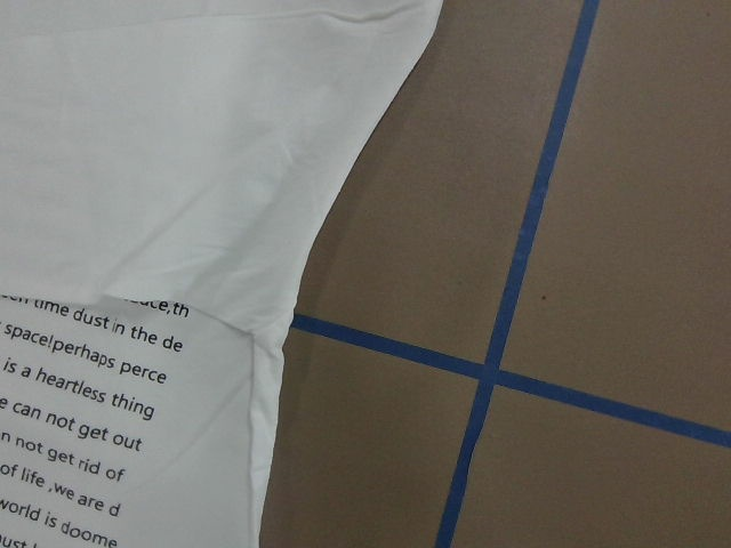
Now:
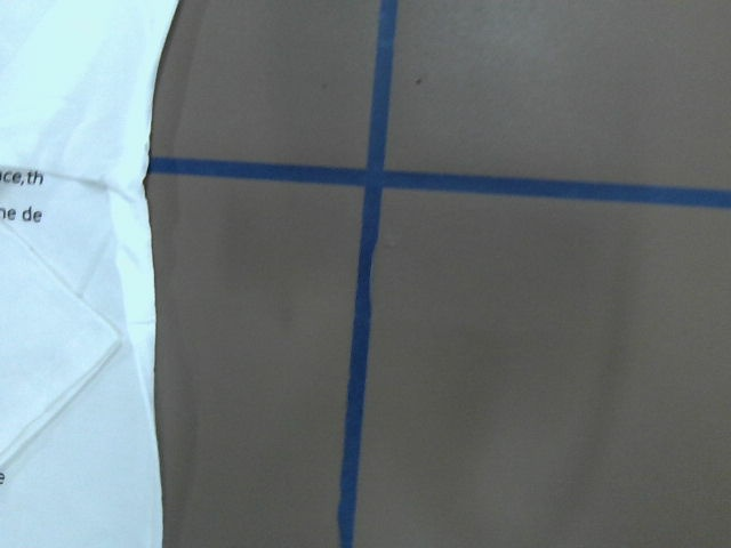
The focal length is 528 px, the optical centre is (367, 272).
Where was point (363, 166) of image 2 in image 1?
[481, 361]
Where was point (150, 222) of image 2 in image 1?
[282, 372]
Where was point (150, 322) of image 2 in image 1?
[268, 468]
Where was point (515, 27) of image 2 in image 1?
[633, 270]
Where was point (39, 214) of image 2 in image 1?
[180, 344]
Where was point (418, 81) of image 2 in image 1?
[542, 298]
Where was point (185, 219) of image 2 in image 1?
[315, 376]
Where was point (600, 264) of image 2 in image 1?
[667, 487]
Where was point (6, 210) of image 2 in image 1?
[148, 334]
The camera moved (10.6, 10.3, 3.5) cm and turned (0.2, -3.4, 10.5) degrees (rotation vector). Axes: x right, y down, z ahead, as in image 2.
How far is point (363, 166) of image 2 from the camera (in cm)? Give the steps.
Match in image 1: (481, 361)
Lens distortion: small
With the camera's turn undone = (481, 361) rotated by (-0.2, 3.4, -10.5) degrees = (529, 339)
Shift in y = 339 - 166 = 173 px
Pixels from centre = 339 - 272 = 67 px
Depth = (focal length × move down - pixels from centre × move ahead) / shift = (528 × 10.3 - 67 × 3.5) / 173 = (5438.4 - 234.5) / 173 = 5203.9 / 173 = 30.1 cm
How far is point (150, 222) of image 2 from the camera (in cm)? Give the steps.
Match in image 1: (282, 372)
Lens distortion: small
With the camera's turn undone = (282, 372) rotated by (-0.2, 3.4, -10.5) degrees = (333, 384)
Shift in x = 333 - 150 = 183 px
Pixels from centre = 333 - 367 = -34 px
Depth = (focal length × move right - pixels from centre × move ahead) / shift = (528 × 10.6 - (-34) × 3.5) / 183 = (5596.8 - (-119)) / 183 = 5715.8 / 183 = 31.2 cm
